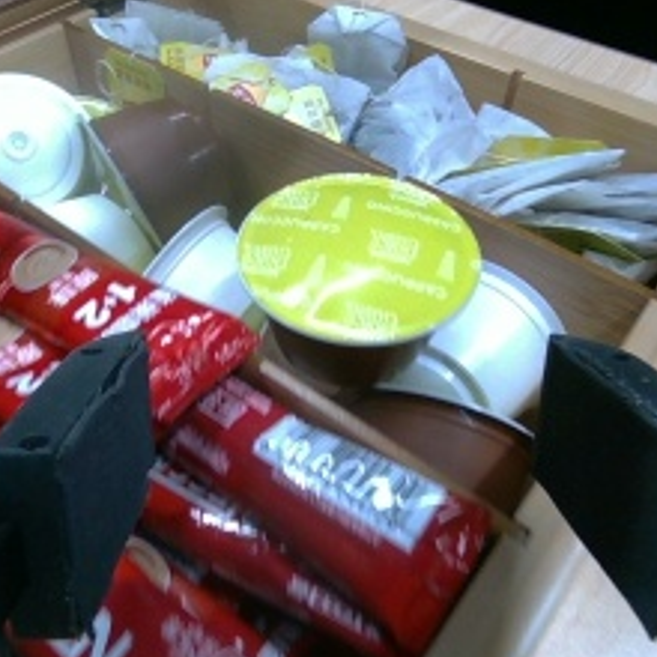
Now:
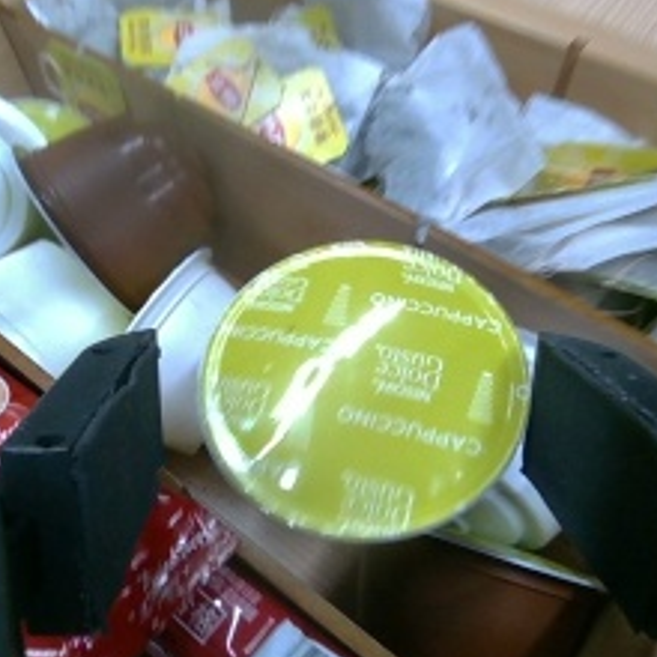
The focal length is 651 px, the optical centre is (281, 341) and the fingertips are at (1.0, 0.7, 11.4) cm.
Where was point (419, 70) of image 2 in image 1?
[398, 88]
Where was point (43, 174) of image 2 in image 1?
[107, 131]
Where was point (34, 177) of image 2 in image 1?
[100, 133]
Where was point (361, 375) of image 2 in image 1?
[359, 246]
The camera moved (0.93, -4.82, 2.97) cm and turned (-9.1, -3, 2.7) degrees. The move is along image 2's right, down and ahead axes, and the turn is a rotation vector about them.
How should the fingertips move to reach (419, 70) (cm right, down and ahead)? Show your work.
Match in image 1: (398, 88)
Lens distortion: small
With the camera's turn undone = (398, 88) rotated by (9.1, 3, -2.7) degrees = (429, -50)
Shift in y = -50 - 70 = -120 px
Pixels from centre = -50 - 341 = -391 px
Depth = (focal length * move down - pixels from centre * move ahead) / shift = (651 * (-4.82) - (-391) * 2.97) / (-120) = (-3137.82 - (-1161.27)) / (-120) = -1976.55 / (-120) = 16.5 cm
Right of the camera = (x - centre x) * depth / focal length = (419 - 281) * 16.5 / 651 = 3.5 cm
Down from the camera = (y - centre y) * depth / focal length = (70 - 341) * 16.5 / 651 = -6.9 cm
Offset = (right, down, depth) - fingertips = (3.5, -6.9, 16.5) - (1.0, 0.7, 11.4) = (2.5, -7.6, 5.1) cm
Between the fingers? no
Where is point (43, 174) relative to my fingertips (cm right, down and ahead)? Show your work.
Match in image 1: (107, 131)
Lens distortion: small
With the camera's turn undone = (107, 131) rotated by (9.1, 3, -2.7) degrees = (120, 22)
Shift in y = 22 - 174 = -152 px
Pixels from centre = 22 - 341 = -319 px
Depth = (focal length * move down - pixels from centre * move ahead) / shift = (651 * (-4.82) - (-319) * 2.97) / (-152) = (-3137.82 - (-947.43)) / (-152) = -2190.39 / (-152) = 14.4 cm
Right of the camera = (x - centre x) * depth / focal length = (43 - 281) * 14.4 / 651 = -5.3 cm
Down from the camera = (y - centre y) * depth / focal length = (174 - 341) * 14.4 / 651 = -3.7 cm
Offset = (right, down, depth) - fingertips = (-5.3, -3.7, 14.4) - (1.0, 0.7, 11.4) = (-6.3, -4.4, 3.0) cm
Between the fingers? no
